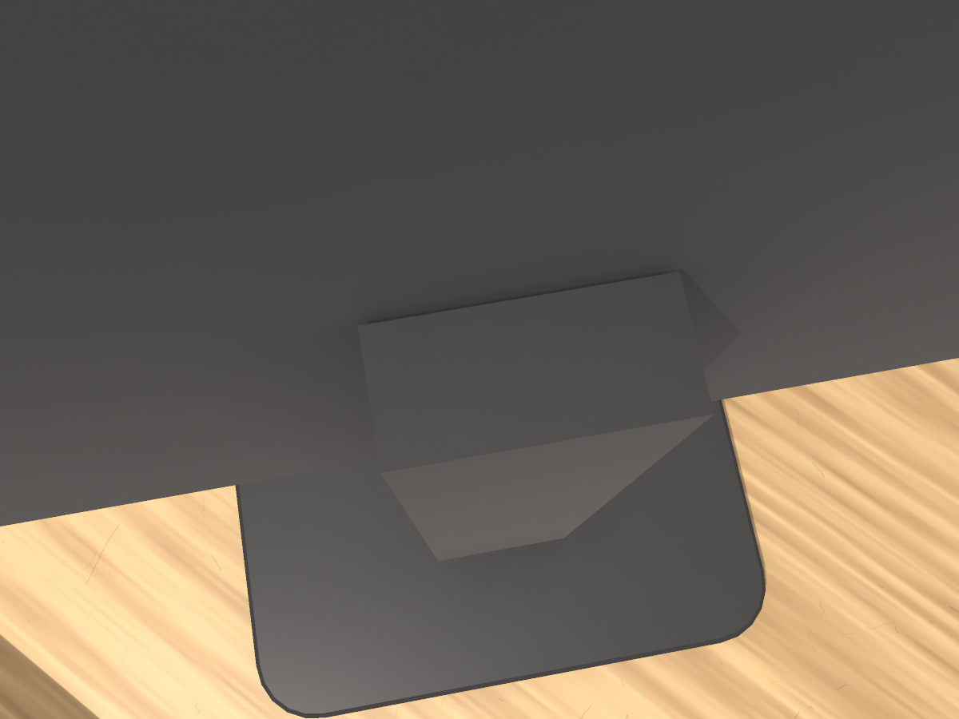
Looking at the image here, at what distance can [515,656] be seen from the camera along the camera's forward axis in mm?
407

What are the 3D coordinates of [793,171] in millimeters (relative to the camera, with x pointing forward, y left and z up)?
(134, -44, 26)

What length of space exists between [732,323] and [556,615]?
0.758 feet

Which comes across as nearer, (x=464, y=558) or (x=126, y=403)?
(x=126, y=403)

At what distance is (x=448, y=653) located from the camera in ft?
1.334

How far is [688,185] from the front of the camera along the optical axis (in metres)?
0.132

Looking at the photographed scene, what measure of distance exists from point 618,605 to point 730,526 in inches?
2.34

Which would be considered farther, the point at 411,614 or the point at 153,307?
the point at 411,614

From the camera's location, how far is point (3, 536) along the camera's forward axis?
0.428 meters

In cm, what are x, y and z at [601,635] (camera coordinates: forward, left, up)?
(40.9, -5.1, -11.7)

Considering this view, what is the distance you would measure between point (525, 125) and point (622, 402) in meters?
0.063

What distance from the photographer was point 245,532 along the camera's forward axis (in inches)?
16.49

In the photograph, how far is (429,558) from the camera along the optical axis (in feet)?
1.367

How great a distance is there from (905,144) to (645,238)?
0.126 ft

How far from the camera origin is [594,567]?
41.6 centimetres

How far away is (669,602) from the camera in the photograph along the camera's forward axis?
1.353 ft

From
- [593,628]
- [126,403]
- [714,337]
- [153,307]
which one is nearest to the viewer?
[153,307]

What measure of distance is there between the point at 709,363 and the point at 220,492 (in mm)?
261

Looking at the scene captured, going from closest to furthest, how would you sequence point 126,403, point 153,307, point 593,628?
point 153,307, point 126,403, point 593,628

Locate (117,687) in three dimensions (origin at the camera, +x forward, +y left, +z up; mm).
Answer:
(412, 154, -139)

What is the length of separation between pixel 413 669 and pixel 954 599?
0.778ft

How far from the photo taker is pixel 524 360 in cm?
16.0

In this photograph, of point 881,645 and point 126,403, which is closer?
point 126,403
